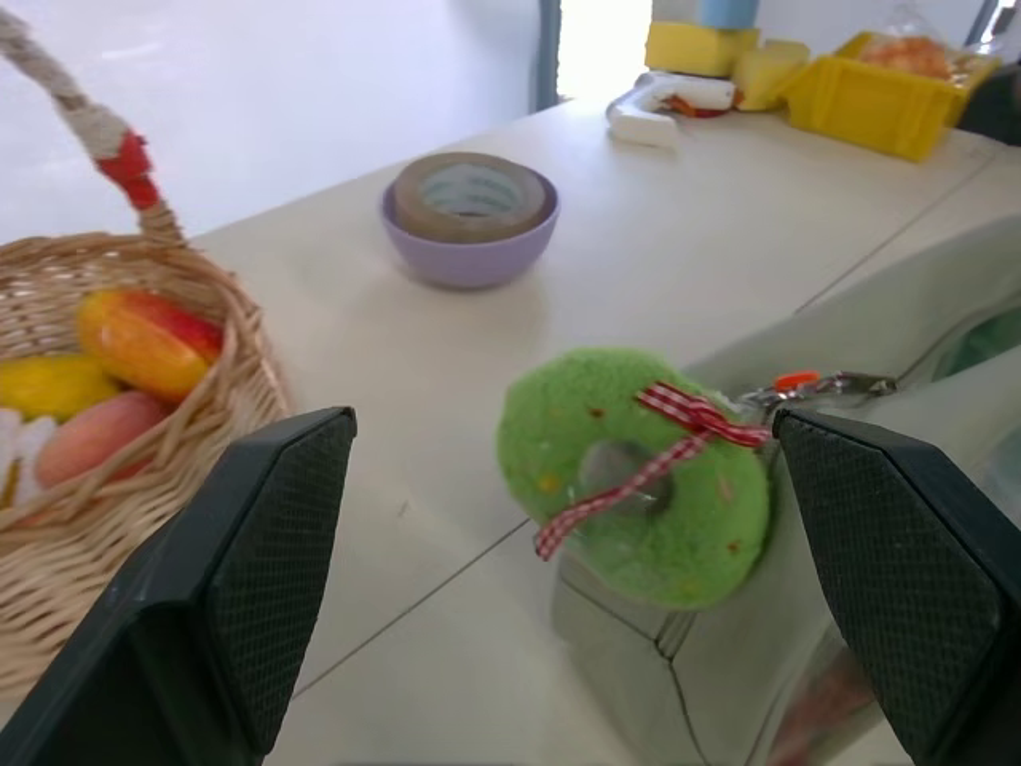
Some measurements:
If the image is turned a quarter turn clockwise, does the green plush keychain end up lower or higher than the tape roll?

lower

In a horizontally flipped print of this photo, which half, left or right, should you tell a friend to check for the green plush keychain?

left

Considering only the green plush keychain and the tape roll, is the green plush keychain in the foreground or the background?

the foreground

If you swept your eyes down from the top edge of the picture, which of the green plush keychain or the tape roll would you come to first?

the tape roll

